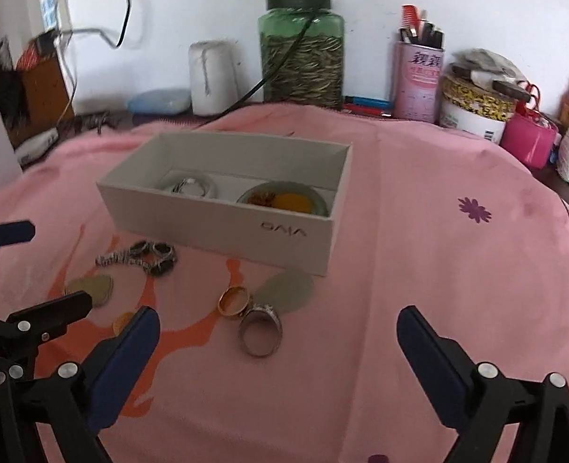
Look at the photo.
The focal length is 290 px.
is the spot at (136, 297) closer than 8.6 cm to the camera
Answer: no
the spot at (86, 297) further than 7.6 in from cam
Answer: no
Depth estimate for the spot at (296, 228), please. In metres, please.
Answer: I'd estimate 0.161 m.
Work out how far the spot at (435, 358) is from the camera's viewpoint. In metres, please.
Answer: Depth: 0.073 m.
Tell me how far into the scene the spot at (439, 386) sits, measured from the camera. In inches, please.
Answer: Around 2.7 in.
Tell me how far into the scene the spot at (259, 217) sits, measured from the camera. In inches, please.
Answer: Approximately 6.4 in.
